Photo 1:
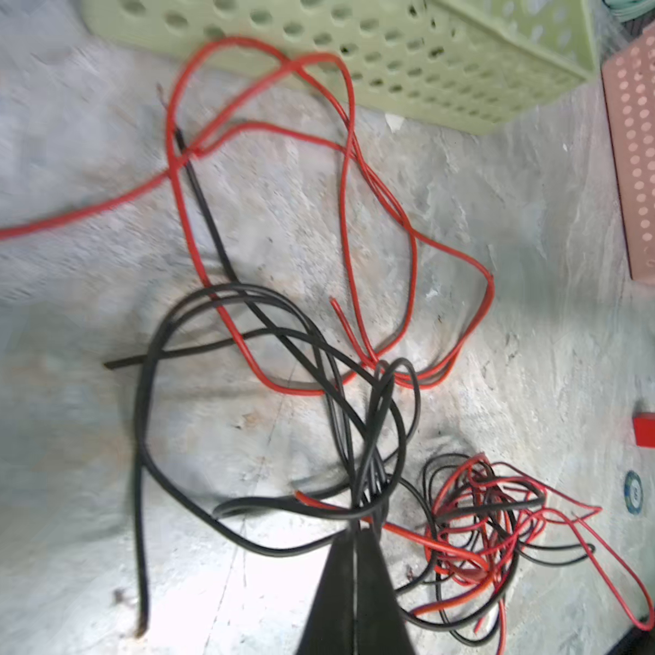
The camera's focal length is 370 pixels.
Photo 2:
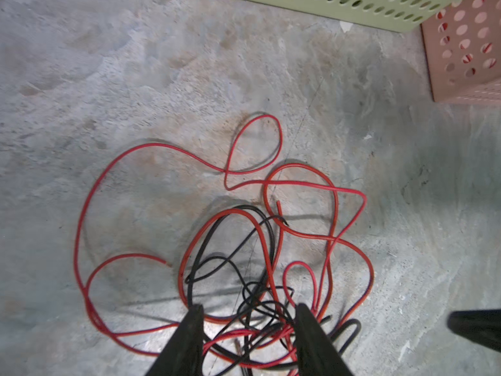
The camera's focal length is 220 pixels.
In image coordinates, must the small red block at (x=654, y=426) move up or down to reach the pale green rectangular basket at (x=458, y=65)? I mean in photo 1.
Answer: Up
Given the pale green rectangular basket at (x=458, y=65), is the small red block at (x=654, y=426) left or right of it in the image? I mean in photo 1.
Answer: Right
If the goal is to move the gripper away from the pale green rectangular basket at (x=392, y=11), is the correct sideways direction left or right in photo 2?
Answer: Left
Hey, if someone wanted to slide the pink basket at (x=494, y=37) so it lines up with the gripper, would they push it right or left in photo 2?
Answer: Left
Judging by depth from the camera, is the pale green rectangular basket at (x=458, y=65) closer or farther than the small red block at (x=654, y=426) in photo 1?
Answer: Closer
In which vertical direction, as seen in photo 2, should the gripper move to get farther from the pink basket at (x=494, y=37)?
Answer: Down
